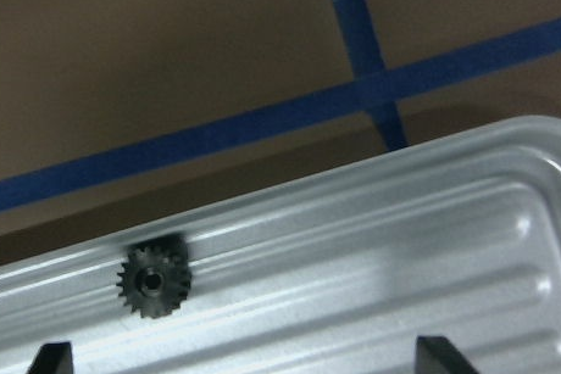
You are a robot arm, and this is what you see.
**How far is the small dark gear @ (154, 284) from the end of the gripper fingers? (Unit: centimetres)**
roughly 3.3 cm

